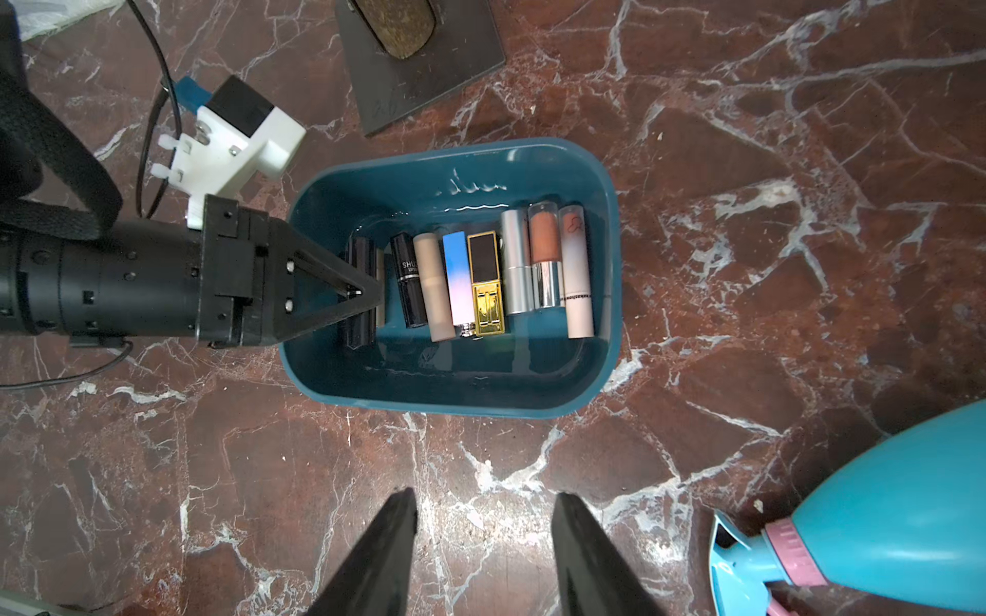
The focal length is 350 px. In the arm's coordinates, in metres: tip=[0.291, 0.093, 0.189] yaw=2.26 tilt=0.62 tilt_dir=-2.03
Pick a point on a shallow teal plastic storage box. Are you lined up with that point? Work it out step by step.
Shallow teal plastic storage box: pixel (525, 373)
Spot straight below the gripper: (539, 419)
Gap right in the picture ≈ -0.019 m
Gap up in the picture ≈ 0.021 m
Picture right, in the arm's axes = (cos(yaw), sin(yaw)) = (cos(2.26), sin(2.26)) = (-0.636, 0.772)
Picture up, in the arm's axes = (-sin(yaw), cos(yaw)) = (-0.772, -0.636)
Move = gap right × picture right + gap up × picture up = -0.019 × (-0.636, 0.772) + 0.021 × (-0.772, -0.636) = (-0.004, -0.028) m
Target = tip + move = (0.291, 0.093) + (-0.004, -0.028) = (0.287, 0.065) m
Length of the move = √((-0.004)² + (-0.028)²) = 0.028 m
Lined up (within 0.02 m)? 0.028 ≥ 0.02, so no
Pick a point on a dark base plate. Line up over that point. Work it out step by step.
Dark base plate: pixel (395, 86)
Spot straight below the gripper: (539, 419)
Gap right in the picture ≈ -0.140 m
Gap up in the picture ≈ 0.267 m
Picture right, in the arm's axes = (cos(yaw), sin(yaw)) = (cos(2.26), sin(2.26)) = (-0.636, 0.772)
Picture up, in the arm's axes = (-sin(yaw), cos(yaw)) = (-0.772, -0.636)
Move = gap right × picture right + gap up × picture up = -0.140 × (-0.636, 0.772) + 0.267 × (-0.772, -0.636) = (-0.117, -0.278) m
Target = tip + move = (0.291, 0.093) + (-0.117, -0.278) = (0.174, -0.185) m
Length of the move = √((-0.117)² + (-0.278)²) = 0.302 m
Already lined up (within 0.02 m)? 0.302 ≥ 0.02, so no
